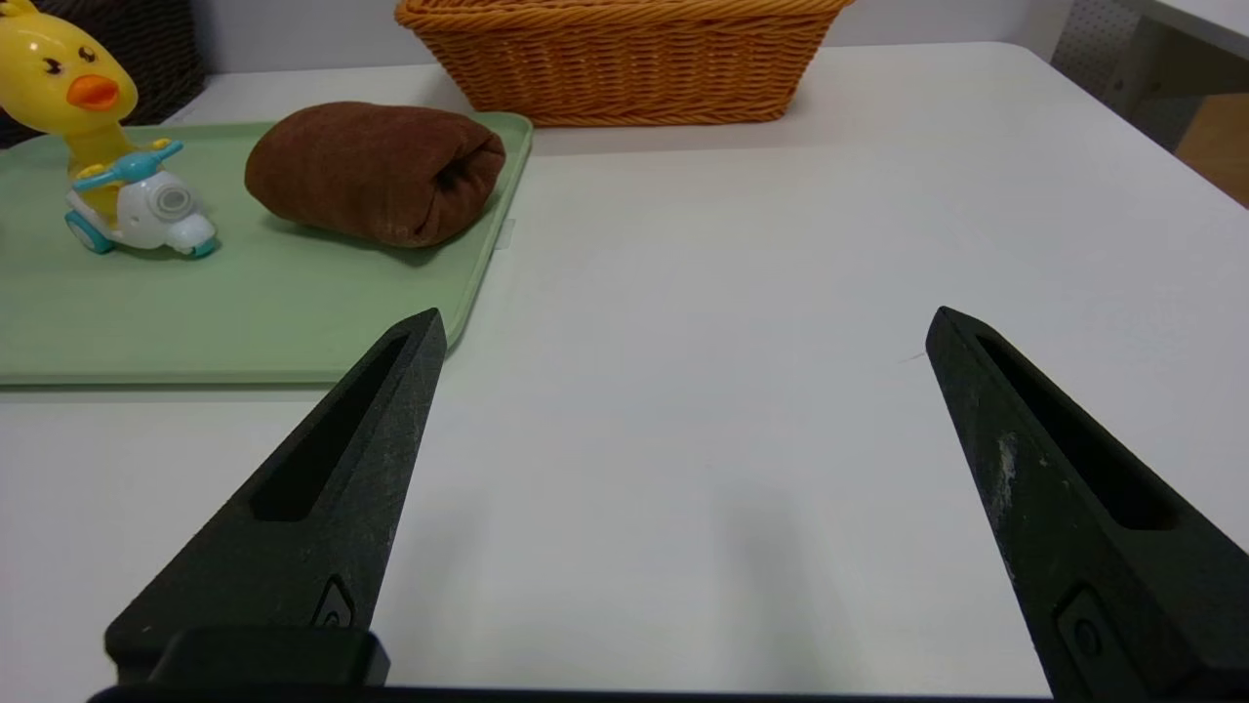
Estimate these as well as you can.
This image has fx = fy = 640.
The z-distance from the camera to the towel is 30.6 cm.
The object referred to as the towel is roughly 12.8 cm long.
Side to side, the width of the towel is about 7.0 cm.
